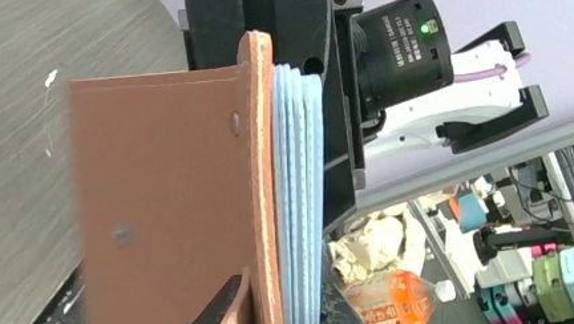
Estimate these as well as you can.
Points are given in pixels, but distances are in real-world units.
Q: Calculate the distance from the spot at column 504, row 56 to the spot at column 421, row 33.
A: roughly 22.4 cm
Q: how far the spot at column 44, row 210 from the spot at column 166, row 190
A: roughly 42.9 cm
Q: How far is the spot at column 249, row 1 located from the spot at column 71, row 3?
A: roughly 52.4 cm
Q: Is it the spot at column 504, row 56 or the spot at column 421, row 33 that's farther from the camera?
A: the spot at column 504, row 56
